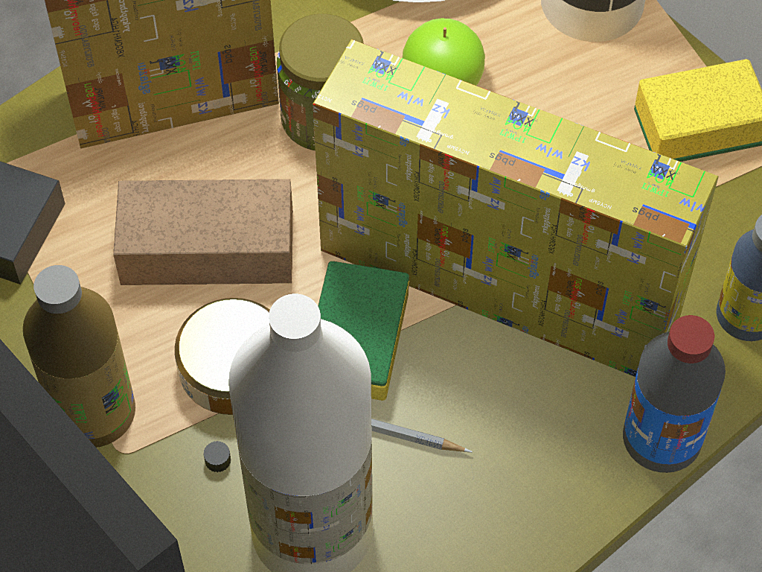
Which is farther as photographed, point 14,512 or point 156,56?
point 156,56

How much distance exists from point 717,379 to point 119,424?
0.43 metres

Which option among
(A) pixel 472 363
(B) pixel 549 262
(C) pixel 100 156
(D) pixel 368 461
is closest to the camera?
(D) pixel 368 461

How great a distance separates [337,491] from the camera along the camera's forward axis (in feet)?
4.00

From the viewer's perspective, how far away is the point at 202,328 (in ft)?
4.62

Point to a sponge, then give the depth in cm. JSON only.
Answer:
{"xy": [701, 111], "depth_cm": 150.2}

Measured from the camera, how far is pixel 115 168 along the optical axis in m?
1.52

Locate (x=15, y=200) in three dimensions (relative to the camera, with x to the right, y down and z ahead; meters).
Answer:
(-0.283, -0.066, 1.466)

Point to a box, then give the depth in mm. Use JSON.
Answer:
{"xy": [505, 206], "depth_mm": 1312}

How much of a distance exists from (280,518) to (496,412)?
0.23m

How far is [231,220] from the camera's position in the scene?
1.44 meters

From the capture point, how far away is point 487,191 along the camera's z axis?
1.31 metres

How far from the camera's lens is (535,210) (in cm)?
129.9

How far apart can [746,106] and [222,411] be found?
1.584 ft

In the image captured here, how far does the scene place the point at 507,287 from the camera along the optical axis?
55.18 inches

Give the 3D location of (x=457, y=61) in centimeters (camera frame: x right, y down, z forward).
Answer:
(6.1, -17.9, 150.8)

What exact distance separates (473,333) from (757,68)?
0.87 metres

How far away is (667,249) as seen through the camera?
1267 millimetres

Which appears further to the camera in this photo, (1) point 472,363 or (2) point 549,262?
(1) point 472,363
